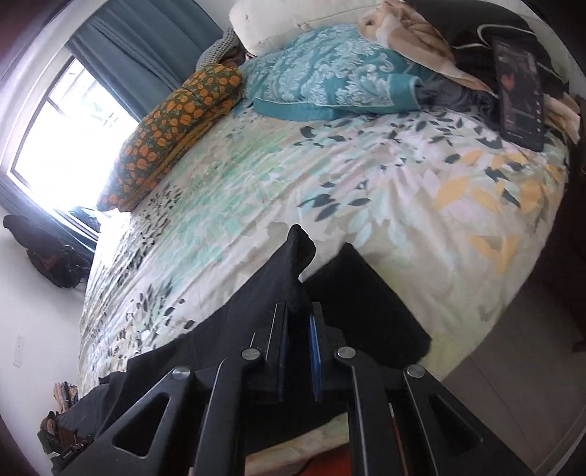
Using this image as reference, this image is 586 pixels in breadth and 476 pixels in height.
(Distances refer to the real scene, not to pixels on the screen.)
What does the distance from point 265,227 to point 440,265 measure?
9.39 inches

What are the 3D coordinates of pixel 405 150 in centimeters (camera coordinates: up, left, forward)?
(13.8, -14.7, 25.9)

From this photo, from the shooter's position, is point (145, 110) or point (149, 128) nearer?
point (149, 128)

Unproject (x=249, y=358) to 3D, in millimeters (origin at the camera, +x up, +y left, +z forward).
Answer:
(-35, 16, 68)

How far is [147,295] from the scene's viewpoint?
45.5 centimetres

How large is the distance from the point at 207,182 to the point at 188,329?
1.383ft

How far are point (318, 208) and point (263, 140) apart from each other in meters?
0.340

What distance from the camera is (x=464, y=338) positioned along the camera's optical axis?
0.479 feet

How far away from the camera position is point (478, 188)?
0.172 meters

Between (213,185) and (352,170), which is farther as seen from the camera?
(213,185)

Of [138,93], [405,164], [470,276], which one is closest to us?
[470,276]

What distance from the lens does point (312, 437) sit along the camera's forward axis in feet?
0.551

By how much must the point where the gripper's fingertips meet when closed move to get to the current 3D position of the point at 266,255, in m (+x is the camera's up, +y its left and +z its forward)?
(0.032, 0.041, 0.167)

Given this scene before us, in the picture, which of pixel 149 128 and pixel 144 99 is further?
pixel 144 99

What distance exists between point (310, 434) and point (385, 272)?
7.02 inches

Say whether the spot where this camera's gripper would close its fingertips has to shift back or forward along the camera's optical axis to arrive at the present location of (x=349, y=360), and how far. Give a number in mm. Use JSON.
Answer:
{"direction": "back", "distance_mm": 61}

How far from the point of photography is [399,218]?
0.216 m

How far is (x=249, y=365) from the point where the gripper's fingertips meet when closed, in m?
0.066

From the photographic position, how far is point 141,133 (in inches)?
30.20

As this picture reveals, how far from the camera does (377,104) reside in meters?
0.295

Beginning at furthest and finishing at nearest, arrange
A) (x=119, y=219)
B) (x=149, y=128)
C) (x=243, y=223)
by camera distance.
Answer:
(x=119, y=219), (x=149, y=128), (x=243, y=223)

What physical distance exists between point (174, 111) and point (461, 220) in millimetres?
1104

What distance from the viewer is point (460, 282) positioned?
0.155m

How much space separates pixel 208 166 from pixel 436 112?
0.636m

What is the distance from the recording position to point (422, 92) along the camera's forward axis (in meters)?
0.251

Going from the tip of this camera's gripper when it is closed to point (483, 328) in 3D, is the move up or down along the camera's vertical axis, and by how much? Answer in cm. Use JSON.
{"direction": "down", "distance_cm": 3.3}

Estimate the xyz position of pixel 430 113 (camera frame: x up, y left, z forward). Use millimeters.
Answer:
(219, -212, 261)
